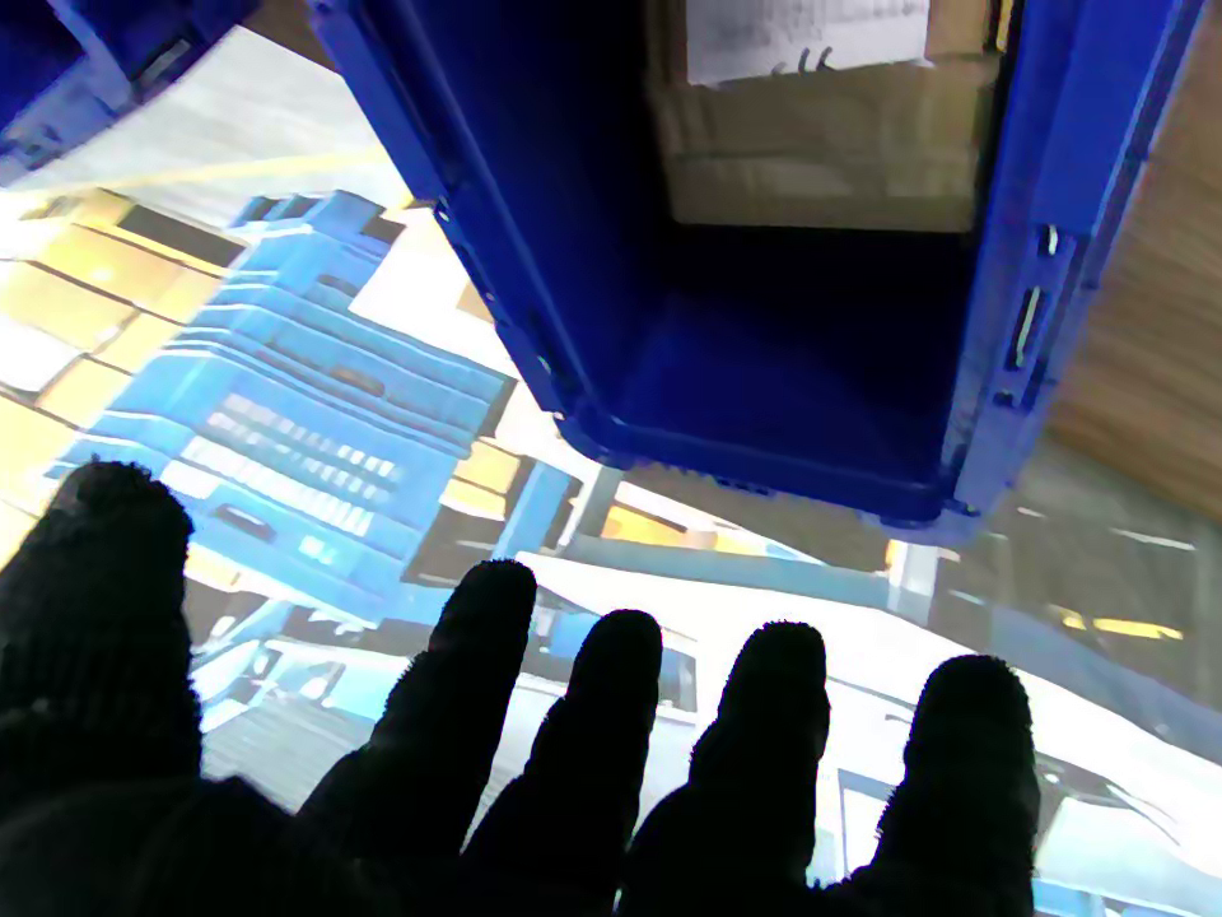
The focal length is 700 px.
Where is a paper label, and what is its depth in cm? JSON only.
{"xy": [728, 42], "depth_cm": 23.4}
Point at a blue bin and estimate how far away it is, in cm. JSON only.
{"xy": [825, 364], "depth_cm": 33.1}
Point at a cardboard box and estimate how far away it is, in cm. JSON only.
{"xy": [830, 148], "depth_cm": 27.0}
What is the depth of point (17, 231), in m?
0.427
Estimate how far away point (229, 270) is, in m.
0.435
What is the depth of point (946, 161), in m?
0.254
